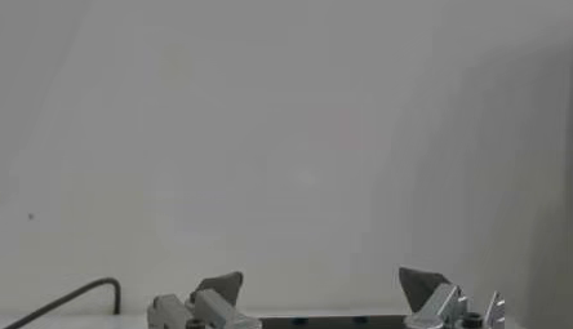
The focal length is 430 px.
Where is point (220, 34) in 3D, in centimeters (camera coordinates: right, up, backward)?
(-8.5, 16.9, -56.9)

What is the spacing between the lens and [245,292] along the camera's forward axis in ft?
1.875

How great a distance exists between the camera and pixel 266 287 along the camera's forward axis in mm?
572

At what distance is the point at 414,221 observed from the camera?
1.901 feet

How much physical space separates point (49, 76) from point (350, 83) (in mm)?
388

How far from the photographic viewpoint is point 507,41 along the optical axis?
0.586 meters

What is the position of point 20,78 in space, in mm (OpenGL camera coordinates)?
(-338, 109, -563)

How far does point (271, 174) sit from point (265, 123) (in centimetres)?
6.9

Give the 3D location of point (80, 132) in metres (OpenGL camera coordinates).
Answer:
(-0.265, 0.041, -0.566)

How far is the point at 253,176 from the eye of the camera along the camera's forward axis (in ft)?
1.879

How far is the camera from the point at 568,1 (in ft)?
1.939

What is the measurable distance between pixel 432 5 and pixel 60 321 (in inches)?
25.24

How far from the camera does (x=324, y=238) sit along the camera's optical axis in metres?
0.575

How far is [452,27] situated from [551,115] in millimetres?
192

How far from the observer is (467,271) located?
581 millimetres

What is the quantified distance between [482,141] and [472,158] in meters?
0.027

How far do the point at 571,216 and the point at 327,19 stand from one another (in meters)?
0.447

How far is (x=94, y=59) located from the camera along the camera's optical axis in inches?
22.25
